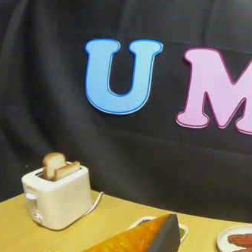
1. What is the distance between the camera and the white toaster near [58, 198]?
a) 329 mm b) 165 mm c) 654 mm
c
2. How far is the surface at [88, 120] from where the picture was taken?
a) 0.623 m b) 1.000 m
b
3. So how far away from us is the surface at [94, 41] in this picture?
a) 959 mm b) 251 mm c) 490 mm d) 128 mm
a
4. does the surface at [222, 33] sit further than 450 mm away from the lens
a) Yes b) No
a
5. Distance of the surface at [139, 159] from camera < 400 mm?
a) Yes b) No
b
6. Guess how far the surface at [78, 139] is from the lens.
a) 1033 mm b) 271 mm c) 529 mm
a
